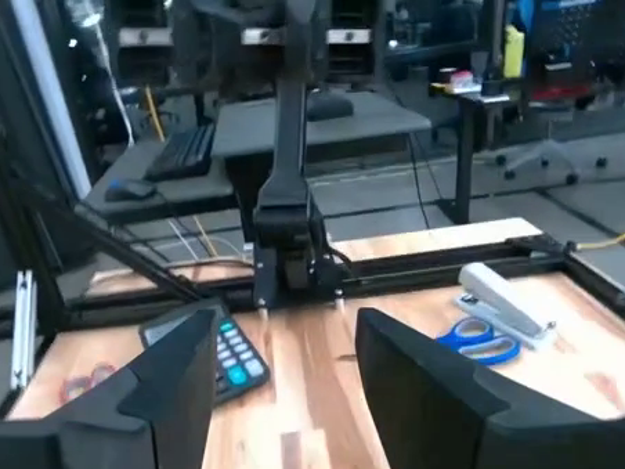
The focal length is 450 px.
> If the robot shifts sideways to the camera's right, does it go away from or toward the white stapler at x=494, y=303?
toward
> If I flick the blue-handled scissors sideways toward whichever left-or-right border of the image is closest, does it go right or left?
right
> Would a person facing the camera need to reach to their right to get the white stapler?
no
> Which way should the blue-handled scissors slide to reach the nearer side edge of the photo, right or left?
right
